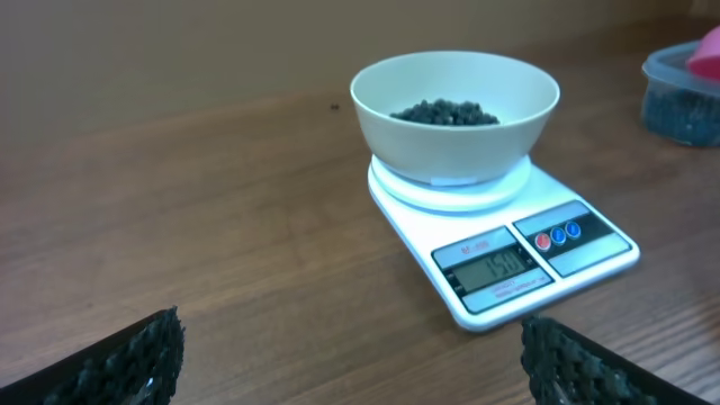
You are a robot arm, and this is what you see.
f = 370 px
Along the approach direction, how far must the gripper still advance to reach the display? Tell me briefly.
The display: 14 centimetres.

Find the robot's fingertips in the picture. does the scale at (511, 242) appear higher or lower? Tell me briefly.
The scale at (511, 242) is higher in the picture.

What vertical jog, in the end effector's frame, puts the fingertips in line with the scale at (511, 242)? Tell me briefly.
Go 7 centimetres down.

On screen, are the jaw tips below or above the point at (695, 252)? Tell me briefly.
The jaw tips appear below the point at (695, 252) in the shot.

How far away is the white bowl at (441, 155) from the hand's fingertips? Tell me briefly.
19 centimetres in a straight line.

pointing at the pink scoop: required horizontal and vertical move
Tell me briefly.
About 31 centimetres right and 4 centimetres up.

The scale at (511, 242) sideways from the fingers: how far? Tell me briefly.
11 centimetres right, roughly.

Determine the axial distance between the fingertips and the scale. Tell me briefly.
Roughly 16 centimetres.

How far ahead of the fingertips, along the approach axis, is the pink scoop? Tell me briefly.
Something like 28 centimetres.

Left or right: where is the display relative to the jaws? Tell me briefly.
Should be right.

